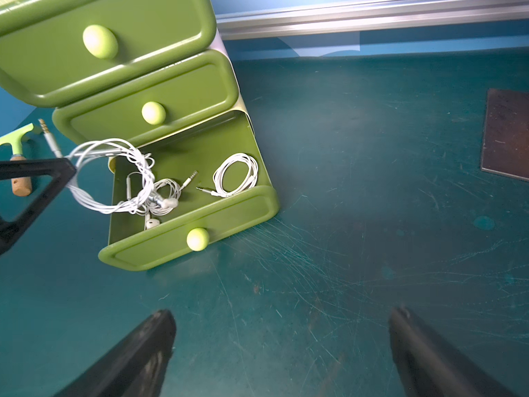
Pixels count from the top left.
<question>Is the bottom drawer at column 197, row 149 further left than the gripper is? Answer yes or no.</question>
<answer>Yes</answer>
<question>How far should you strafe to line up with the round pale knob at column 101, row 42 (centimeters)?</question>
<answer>That's 14.8 centimeters to the left.</answer>
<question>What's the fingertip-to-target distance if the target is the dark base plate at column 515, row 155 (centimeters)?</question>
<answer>The gap is 36.9 centimeters.</answer>
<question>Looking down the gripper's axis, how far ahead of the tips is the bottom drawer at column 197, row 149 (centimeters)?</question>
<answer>That'd be 30.6 centimeters.</answer>
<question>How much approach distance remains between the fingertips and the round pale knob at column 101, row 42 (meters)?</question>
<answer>About 0.162 meters, forward only.</answer>
